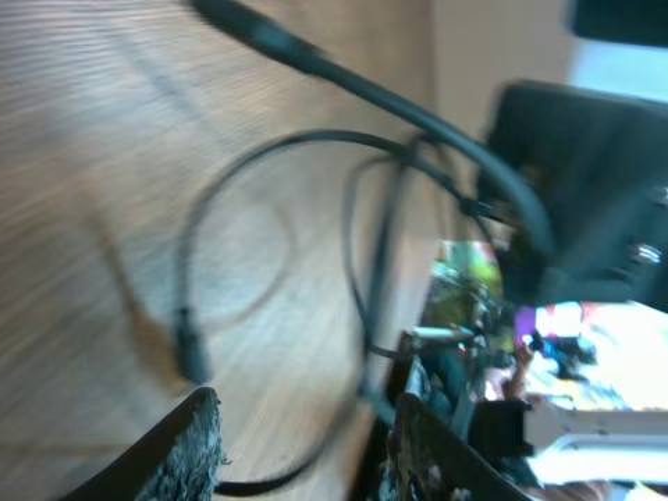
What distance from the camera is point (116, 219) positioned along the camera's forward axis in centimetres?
16.5

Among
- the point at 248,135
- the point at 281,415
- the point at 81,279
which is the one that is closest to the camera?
the point at 81,279

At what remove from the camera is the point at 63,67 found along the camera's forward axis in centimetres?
14.2

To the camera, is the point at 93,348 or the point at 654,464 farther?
the point at 654,464

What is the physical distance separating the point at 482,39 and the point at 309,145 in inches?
22.63

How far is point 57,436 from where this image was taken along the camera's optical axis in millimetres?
144

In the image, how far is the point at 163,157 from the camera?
0.614 ft

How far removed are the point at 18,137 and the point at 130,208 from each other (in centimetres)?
4.7

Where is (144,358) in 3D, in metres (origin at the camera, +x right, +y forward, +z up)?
(-0.078, 0.180, -0.044)

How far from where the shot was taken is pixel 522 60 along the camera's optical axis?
749 millimetres

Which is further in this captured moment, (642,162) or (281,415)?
(281,415)

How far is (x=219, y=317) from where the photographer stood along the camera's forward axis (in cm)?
22.8

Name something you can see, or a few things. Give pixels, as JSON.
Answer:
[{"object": "cables", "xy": [312, 135]}]

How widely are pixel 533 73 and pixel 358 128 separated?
0.481 m

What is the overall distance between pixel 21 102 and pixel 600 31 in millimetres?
187

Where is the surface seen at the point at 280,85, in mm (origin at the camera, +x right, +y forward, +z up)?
(-33, 278, 102)

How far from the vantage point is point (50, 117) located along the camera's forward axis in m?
0.139

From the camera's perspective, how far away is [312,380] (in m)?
0.340
